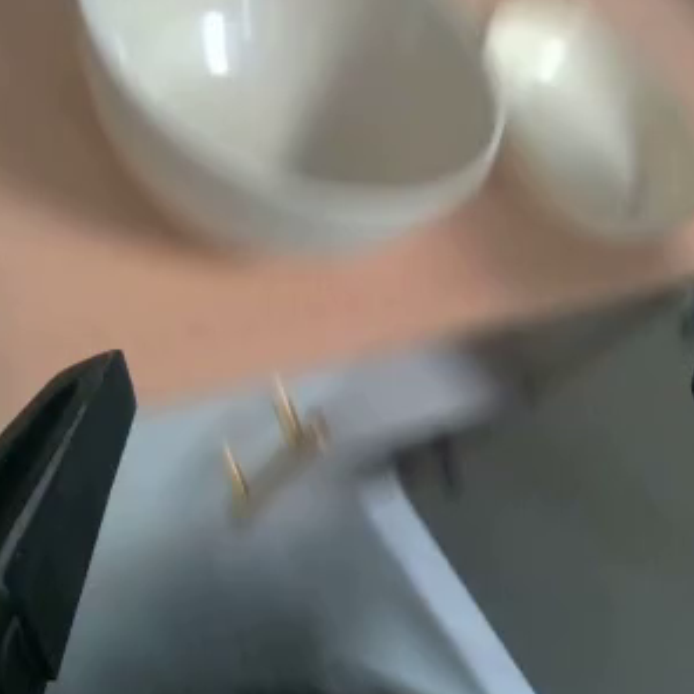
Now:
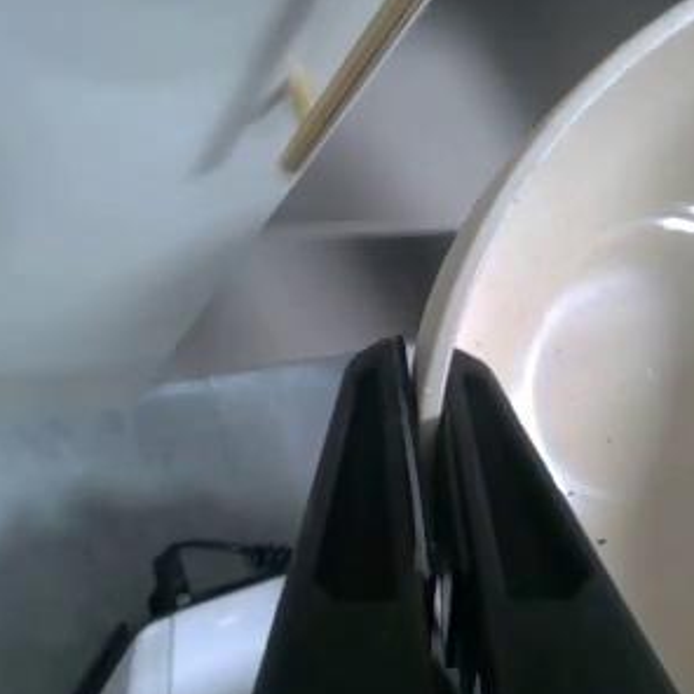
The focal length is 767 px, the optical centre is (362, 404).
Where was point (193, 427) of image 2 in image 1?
[198, 591]
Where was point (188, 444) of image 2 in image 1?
[195, 607]
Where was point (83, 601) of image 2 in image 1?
out of view
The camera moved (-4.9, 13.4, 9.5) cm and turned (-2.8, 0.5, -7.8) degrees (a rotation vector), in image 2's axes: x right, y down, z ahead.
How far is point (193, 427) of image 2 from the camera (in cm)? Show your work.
Same point in image 1: (198, 591)
Lens distortion: small
Corrected for the turn = (198, 591) rotated by (2.8, -0.5, 7.8) degrees = (172, 528)
Disparity in y = 528 - 427 = 101 px
Pixels from centre = 528 - 404 = 124 px
Depth = (focal length * move down - pixels from centre * move ahead) / disparity = (767 * 13.4 - 124 * 9.5) / 101 = (10277.8 - 1178) / 101 = 9099.8 / 101 = 90.1 cm
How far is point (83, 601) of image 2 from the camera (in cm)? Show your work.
Same point in image 1: out of view, so can't triangulate
Depth by eye: about 78.3 cm
